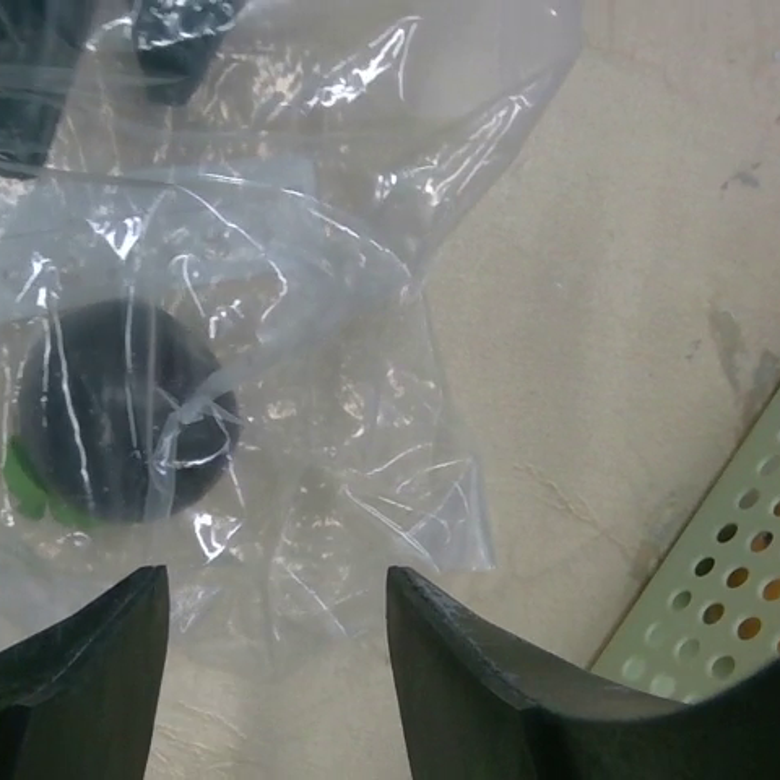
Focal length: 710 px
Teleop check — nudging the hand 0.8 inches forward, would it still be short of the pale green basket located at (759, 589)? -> yes
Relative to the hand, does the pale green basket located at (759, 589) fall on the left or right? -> My answer: right.
